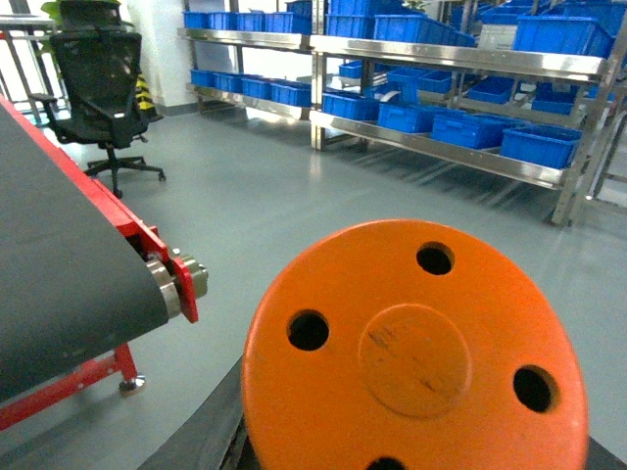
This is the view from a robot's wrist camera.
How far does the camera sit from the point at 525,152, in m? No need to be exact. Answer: 2.2 m
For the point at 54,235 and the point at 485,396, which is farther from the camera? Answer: the point at 54,235
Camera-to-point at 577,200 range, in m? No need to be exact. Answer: 2.3 m
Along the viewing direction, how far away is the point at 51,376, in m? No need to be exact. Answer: 0.4 m
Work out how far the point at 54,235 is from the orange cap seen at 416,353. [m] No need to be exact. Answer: 0.6 m
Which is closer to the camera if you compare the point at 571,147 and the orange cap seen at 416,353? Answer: the orange cap seen at 416,353
